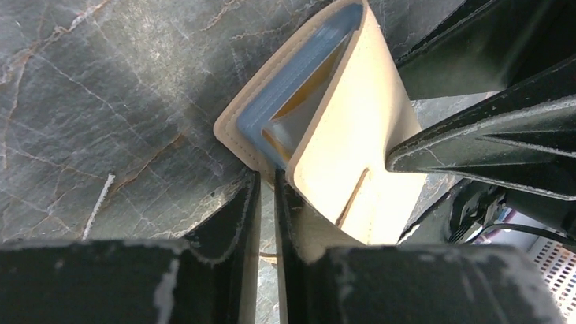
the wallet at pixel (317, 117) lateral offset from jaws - 1.8 cm to the right
